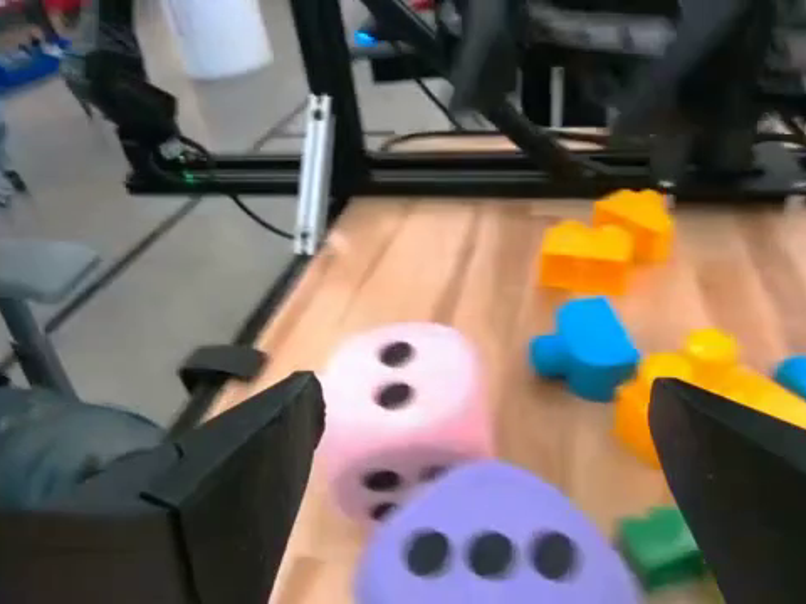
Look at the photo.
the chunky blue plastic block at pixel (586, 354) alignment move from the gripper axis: 7.8 centimetres right, then 8.4 centimetres down
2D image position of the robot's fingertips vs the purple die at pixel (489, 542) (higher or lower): higher
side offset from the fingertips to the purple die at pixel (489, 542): 0.8 centimetres right
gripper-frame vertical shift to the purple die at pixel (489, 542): 8.8 centimetres down
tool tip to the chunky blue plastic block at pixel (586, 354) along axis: 19.4 centimetres
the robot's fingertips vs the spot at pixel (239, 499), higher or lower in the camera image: higher
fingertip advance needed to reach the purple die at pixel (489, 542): 5.2 centimetres
